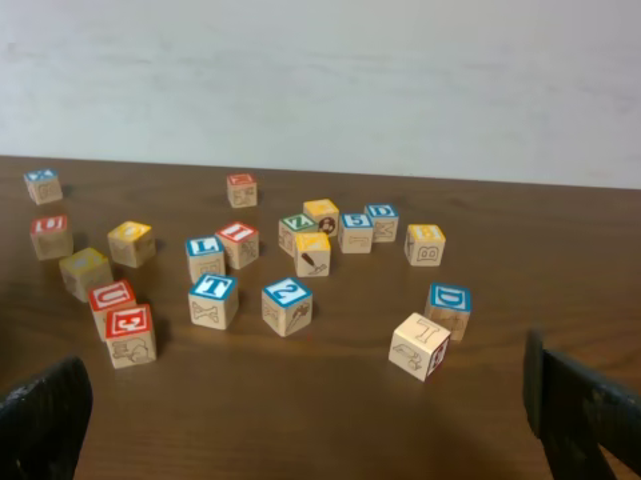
> Left or right of the gripper: the pale block at (130,238)?
Left
> Sideways distance, fingertips to the cube at (214,294)? Round it.
7 centimetres left
> Please estimate how far the cube at (214,294) lies ahead of the gripper tips along its pointing axis. Round it.
21 centimetres
